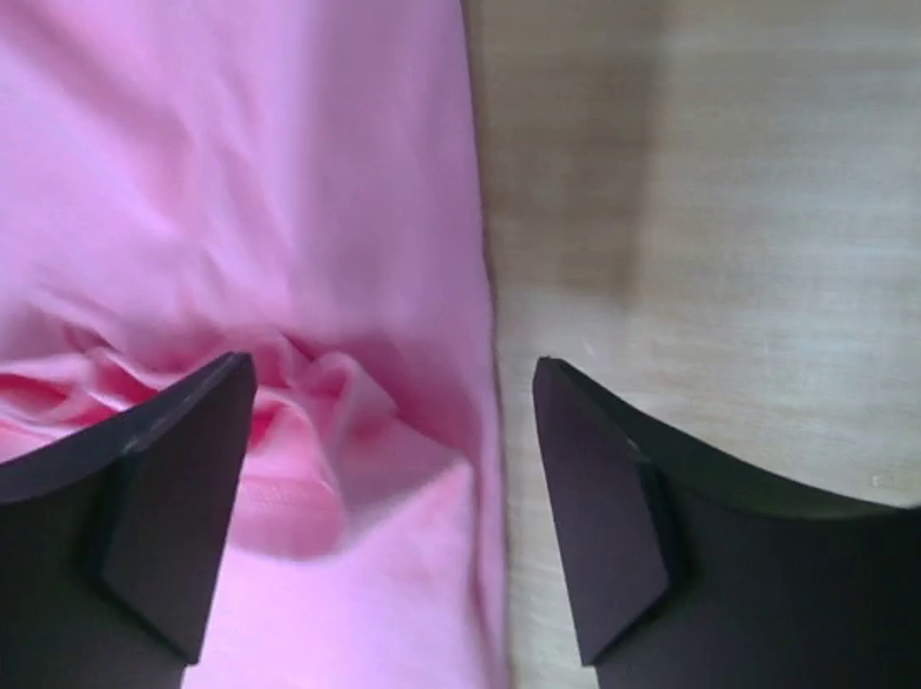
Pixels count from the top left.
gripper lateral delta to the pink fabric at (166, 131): 2.6 in left
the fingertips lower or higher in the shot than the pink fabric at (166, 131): lower
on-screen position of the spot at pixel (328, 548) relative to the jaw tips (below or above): below
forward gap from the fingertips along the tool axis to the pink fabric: 3.0 in
